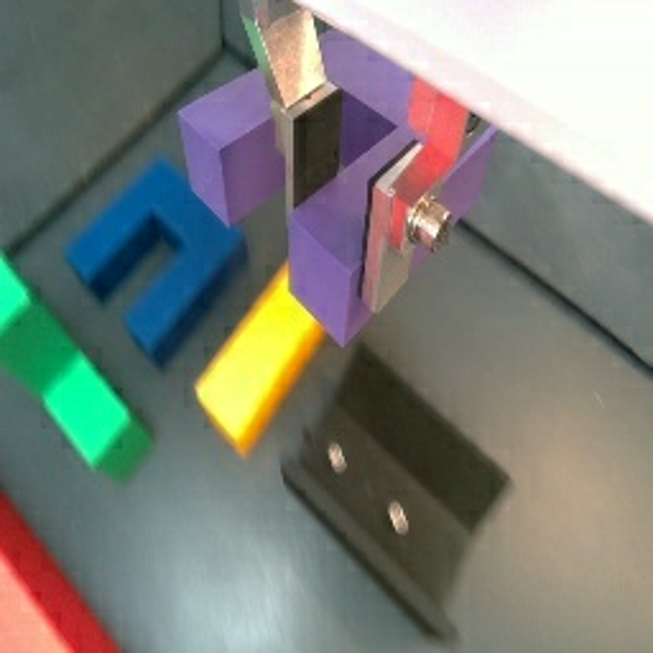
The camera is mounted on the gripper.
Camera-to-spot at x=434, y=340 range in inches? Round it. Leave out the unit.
13
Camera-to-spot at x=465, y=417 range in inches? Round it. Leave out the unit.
12
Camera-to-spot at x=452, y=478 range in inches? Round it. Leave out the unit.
10
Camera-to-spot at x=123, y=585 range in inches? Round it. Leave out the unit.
10
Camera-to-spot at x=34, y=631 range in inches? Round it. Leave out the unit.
8
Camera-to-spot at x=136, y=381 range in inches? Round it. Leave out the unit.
12
